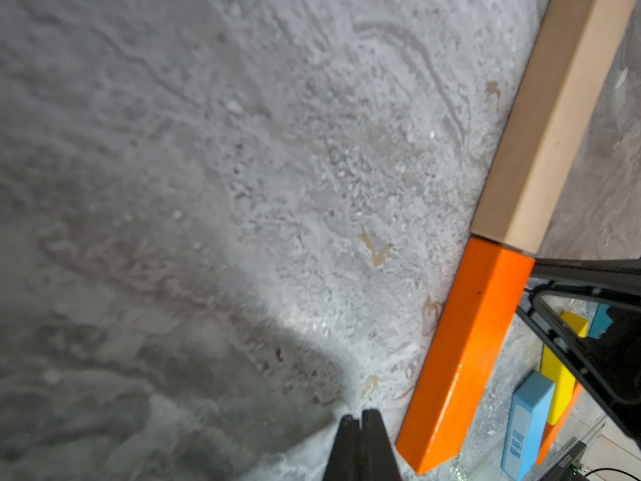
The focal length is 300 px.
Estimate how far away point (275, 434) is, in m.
0.09
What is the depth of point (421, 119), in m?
0.08
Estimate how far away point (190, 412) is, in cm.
6.8
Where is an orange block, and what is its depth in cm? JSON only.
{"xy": [493, 272], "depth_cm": 10.6}
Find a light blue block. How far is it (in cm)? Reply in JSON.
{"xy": [533, 396], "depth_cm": 19.9}
